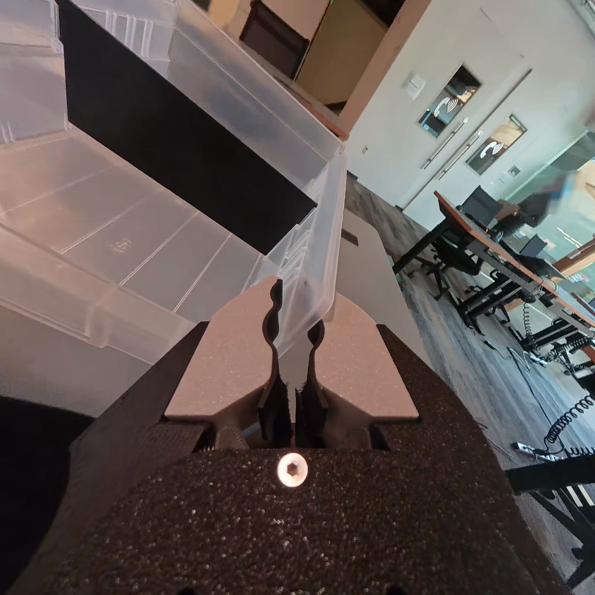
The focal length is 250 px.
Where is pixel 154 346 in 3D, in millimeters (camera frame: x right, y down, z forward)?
(-65, 22, 113)

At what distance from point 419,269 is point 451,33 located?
3.223 metres

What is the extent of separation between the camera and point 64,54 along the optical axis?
16.1 centimetres

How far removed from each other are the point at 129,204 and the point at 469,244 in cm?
233.1

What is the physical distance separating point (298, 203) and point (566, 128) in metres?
6.036

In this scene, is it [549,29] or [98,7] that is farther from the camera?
[549,29]

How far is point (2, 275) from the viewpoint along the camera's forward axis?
9.5 cm

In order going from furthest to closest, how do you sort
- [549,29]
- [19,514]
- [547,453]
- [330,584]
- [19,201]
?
1. [549,29]
2. [547,453]
3. [19,201]
4. [19,514]
5. [330,584]

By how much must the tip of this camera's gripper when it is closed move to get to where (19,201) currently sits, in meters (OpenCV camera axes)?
(-0.173, -0.052, 0.012)

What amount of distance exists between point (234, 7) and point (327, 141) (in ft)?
0.856

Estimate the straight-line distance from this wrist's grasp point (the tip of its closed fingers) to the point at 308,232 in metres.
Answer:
0.048

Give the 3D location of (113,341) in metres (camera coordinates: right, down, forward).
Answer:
(-0.085, 0.020, 0.115)

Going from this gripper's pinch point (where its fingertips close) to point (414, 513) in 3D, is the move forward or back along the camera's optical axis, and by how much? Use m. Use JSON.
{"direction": "back", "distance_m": 0.100}

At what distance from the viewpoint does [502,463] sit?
58.99 inches

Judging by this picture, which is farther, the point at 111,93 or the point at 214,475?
the point at 111,93

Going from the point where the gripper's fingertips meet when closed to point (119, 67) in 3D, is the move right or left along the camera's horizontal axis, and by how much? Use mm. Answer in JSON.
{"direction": "left", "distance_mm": 116}

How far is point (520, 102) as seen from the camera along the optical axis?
11.970 ft

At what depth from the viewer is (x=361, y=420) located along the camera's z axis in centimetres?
6.4

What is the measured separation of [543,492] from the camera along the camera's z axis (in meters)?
1.464

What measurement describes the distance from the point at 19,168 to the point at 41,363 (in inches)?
5.15

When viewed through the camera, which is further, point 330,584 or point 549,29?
point 549,29

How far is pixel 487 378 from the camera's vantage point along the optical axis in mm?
2149

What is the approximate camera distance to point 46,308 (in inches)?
4.09

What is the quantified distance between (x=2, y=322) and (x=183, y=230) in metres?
0.126

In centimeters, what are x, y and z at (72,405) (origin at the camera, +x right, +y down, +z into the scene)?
(-12.9, 6.2, 14.4)

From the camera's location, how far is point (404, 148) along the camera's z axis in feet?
13.532

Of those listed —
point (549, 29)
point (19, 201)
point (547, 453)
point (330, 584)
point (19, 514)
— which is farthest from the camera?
point (549, 29)
